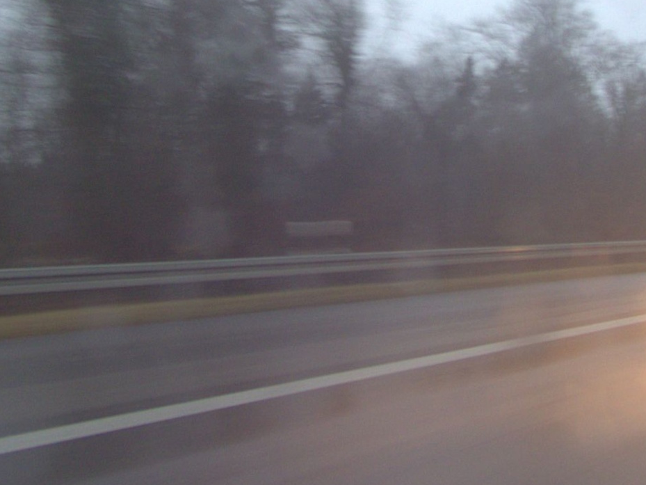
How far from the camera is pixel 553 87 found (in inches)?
1565

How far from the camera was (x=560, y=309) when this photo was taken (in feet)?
34.6

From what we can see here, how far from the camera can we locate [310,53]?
86.1 inches

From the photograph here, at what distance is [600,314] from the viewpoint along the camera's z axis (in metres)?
9.98

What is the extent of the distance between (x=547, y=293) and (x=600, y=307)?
1.59 m

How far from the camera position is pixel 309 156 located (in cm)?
2309

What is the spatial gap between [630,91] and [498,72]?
4213 centimetres

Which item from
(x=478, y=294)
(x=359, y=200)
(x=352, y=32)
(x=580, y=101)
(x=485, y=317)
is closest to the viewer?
(x=352, y=32)

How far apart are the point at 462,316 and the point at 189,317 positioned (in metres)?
3.80

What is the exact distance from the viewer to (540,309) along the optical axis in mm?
10469

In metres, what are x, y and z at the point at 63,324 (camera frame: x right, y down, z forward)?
(-3.31, 1.00, 8.94)

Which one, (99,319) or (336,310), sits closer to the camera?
(99,319)

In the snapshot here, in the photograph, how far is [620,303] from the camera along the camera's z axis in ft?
37.2

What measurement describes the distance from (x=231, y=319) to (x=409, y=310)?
2641 millimetres

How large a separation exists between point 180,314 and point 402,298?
400 cm

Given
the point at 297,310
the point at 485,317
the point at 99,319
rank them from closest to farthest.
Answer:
the point at 99,319 < the point at 485,317 < the point at 297,310

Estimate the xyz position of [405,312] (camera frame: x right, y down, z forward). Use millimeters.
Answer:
(1229, 987, 10238)

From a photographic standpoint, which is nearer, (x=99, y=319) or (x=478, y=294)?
(x=99, y=319)

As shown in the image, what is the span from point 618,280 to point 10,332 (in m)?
12.2

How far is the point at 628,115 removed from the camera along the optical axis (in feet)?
207

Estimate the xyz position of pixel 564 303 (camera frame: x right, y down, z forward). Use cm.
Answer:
(395, 95, 1125)

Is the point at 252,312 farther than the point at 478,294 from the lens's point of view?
No

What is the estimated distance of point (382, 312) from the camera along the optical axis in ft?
33.8
